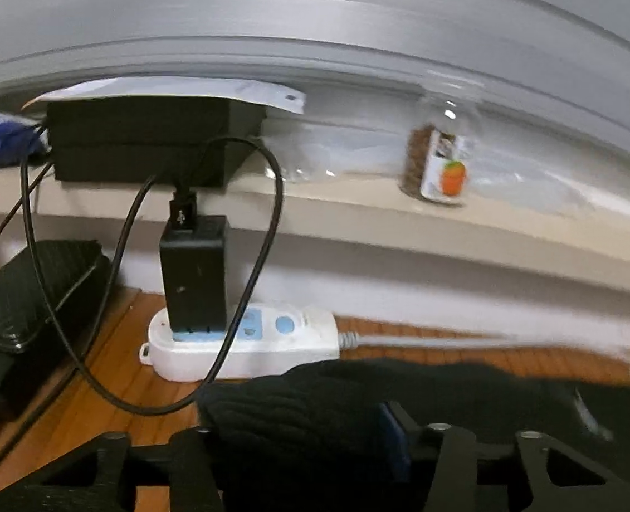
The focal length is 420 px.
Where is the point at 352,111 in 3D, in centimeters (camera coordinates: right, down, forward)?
(2.9, -11.6, 32.1)

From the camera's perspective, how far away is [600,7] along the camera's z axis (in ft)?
0.833

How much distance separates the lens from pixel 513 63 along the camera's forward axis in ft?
0.955

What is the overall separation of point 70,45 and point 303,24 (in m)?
0.203

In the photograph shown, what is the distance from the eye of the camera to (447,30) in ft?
0.931

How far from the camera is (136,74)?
0.302 m

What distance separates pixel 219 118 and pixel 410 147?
0.409 feet

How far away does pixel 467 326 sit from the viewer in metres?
0.330

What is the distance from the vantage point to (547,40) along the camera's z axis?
0.911 ft

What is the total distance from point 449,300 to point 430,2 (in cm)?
24.0

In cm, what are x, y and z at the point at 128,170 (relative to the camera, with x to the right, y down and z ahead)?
(-11.3, -5.4, 23.6)

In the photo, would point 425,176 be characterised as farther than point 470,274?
No

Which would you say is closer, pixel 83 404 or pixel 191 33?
pixel 83 404

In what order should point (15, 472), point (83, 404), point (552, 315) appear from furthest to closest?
point (552, 315)
point (83, 404)
point (15, 472)

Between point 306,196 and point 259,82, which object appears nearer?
point 306,196

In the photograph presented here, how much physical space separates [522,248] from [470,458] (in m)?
0.214

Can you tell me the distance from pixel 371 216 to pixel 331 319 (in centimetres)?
7.6

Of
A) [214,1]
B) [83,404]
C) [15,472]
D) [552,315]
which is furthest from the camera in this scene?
[552,315]

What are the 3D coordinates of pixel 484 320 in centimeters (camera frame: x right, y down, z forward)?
(14.1, 5.2, 32.8)

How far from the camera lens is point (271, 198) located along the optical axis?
0.820 feet

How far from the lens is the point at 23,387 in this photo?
19.9 cm

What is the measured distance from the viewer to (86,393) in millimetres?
227

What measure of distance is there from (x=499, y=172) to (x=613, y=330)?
0.201 m
